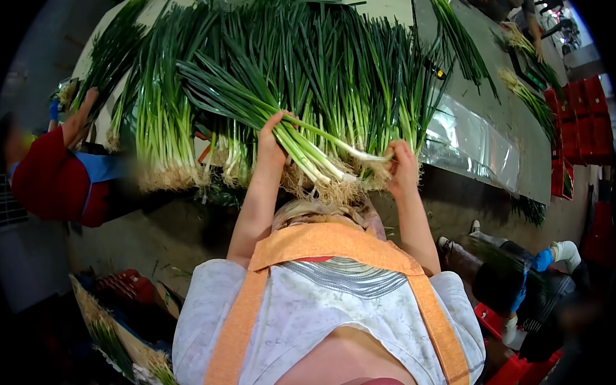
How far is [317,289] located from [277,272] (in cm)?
5.1

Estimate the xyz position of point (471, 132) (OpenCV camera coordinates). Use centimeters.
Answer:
(63.4, -22.6, 60.5)

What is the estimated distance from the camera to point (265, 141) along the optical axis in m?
0.388

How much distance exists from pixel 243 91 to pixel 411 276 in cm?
47.2

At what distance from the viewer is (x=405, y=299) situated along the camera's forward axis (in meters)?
0.209

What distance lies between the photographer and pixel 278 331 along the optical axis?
0.175m

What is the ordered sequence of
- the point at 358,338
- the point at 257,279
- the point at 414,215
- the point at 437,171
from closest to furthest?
the point at 358,338 → the point at 257,279 → the point at 414,215 → the point at 437,171

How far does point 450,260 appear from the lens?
125.7cm

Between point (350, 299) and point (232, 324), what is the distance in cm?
13.1

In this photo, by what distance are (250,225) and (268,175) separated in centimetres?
10.2

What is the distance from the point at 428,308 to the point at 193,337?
10.34 inches

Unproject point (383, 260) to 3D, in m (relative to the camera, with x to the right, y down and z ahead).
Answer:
(0.097, 0.089, 0.249)

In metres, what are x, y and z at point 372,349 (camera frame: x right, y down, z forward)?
(0.067, 0.164, 0.166)

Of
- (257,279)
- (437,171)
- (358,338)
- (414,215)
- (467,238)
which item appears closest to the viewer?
(358,338)

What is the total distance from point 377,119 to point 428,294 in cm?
50.5

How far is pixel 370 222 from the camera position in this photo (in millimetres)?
513

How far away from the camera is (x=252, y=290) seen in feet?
0.719

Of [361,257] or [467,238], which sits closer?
[361,257]

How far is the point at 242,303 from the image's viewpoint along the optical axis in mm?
203

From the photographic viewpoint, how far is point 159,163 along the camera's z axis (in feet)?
1.691

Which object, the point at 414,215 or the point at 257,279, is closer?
the point at 257,279

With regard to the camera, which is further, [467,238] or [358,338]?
[467,238]

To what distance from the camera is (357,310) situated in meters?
0.203
